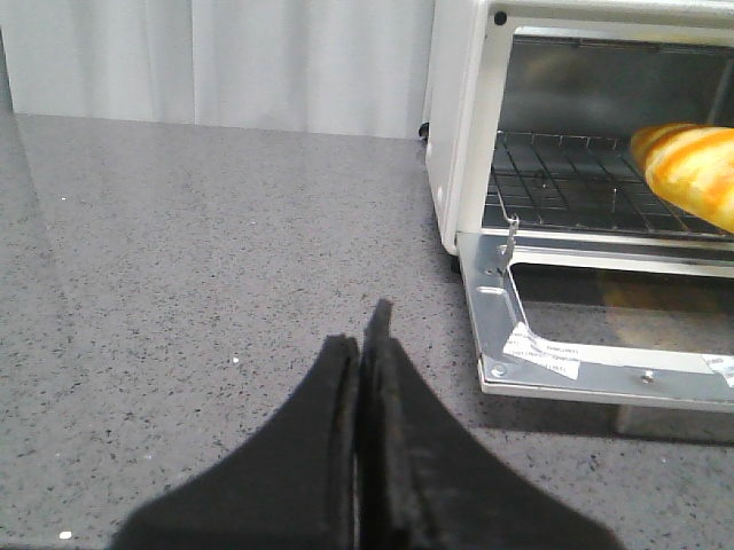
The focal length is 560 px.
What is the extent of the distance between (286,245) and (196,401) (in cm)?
19.0

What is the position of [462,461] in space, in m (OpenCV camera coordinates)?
(0.012, 0.027, 0.073)

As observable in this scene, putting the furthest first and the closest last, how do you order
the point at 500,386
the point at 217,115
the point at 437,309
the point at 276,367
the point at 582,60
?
the point at 217,115
the point at 582,60
the point at 437,309
the point at 276,367
the point at 500,386

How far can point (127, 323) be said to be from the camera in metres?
0.361

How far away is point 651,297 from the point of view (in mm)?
421

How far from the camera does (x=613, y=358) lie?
0.300 meters

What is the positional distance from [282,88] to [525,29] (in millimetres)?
448

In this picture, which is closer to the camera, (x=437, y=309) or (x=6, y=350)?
(x=6, y=350)

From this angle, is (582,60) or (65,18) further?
(65,18)

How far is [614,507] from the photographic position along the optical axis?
10.05 inches

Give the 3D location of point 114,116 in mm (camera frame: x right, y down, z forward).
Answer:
(-349, -183, 778)

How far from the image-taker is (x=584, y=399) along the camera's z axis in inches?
10.90

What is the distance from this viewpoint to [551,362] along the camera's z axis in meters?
0.286

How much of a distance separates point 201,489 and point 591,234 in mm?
401

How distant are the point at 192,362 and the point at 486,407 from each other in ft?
0.559

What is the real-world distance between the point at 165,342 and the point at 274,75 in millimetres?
495

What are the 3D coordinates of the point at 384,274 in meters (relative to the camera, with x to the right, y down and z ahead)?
(0.013, 0.019, 0.435)

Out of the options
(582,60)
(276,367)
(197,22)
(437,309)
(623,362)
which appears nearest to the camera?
(623,362)

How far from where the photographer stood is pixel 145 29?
0.725 meters

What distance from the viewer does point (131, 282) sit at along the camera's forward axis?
1.330ft

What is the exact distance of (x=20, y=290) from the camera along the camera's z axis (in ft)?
1.276

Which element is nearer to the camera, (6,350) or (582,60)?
(6,350)

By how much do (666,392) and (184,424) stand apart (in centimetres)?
24.0
